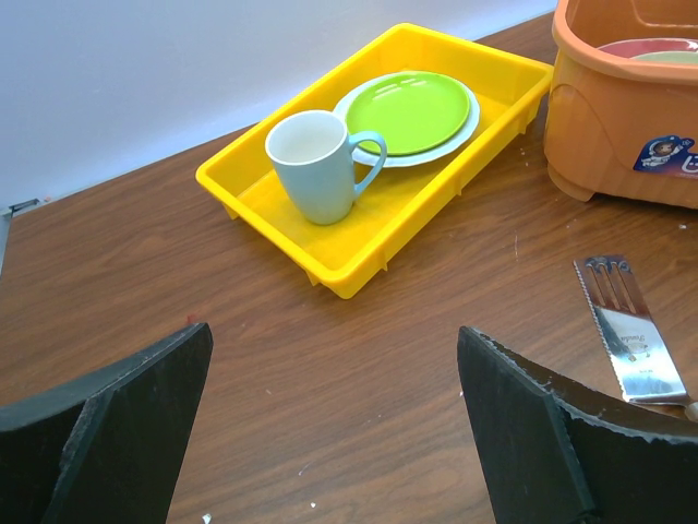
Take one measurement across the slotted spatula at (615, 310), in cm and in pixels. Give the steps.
Actual size ≈ 13.9 cm
Edge pixels: (590, 258), (662, 404)
Apparent size = √((662 − 590)² + (404 − 258)²) = 163 px
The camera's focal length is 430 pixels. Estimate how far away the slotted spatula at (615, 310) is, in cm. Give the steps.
Depth = focal length × actual size / apparent size = 430 × 13.9 / 163 = 36.7 cm
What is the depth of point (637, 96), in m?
0.32
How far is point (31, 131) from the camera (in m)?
0.56
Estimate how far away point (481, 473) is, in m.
0.32
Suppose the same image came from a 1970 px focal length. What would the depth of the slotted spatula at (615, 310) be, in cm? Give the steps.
Depth = focal length × actual size / apparent size = 1970 × 13.9 / 163 = 168.0 cm
